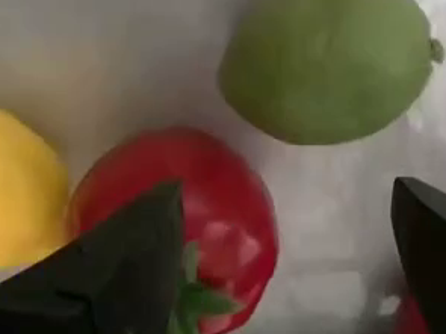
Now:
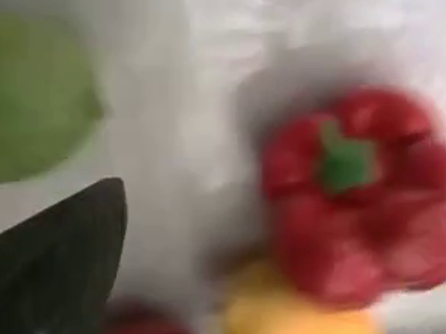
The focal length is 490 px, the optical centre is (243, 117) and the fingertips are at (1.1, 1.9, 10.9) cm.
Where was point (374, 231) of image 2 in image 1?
out of view
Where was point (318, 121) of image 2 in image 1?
out of view
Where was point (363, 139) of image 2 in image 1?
out of view
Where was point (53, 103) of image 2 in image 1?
[401, 50]
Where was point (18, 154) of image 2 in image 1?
[369, 107]
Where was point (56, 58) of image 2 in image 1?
[396, 4]
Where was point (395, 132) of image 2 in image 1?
out of view
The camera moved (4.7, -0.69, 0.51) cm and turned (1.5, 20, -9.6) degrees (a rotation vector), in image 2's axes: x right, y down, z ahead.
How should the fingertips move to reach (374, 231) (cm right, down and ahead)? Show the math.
Same point in image 1: out of view, so can't triangulate
Estimated depth ≈ 16.0 cm
Right of the camera = (x - centre x) × depth / focal length = (374 - 243) × 16.0 / 490 = 4.3 cm
Down from the camera = (y - centre y) × depth / focal length = (231 - 117) × 16.0 / 490 = 3.7 cm
From the fingertips = (right, down, depth) - fingertips = (4.3, 3.7, 16.0) - (1.1, 1.9, 10.9) = (3.2, 1.8, 5.1) cm
Between the fingers? no
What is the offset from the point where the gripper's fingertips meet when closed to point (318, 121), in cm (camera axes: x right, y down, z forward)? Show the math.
Same point in image 1: out of view, so can't triangulate
Estimated depth ≈ 17.4 cm
Right of the camera = (x - centre x) × depth / focal length = (318 - 243) × 17.4 / 490 = 2.7 cm
Down from the camera = (y - centre y) × depth / focal length = (121 - 117) × 17.4 / 490 = 0.1 cm
From the fingertips = (right, down, depth) - fingertips = (2.7, 0.1, 17.4) - (1.1, 1.9, 10.9) = (1.6, -1.8, 6.5) cm
Between the fingers? no
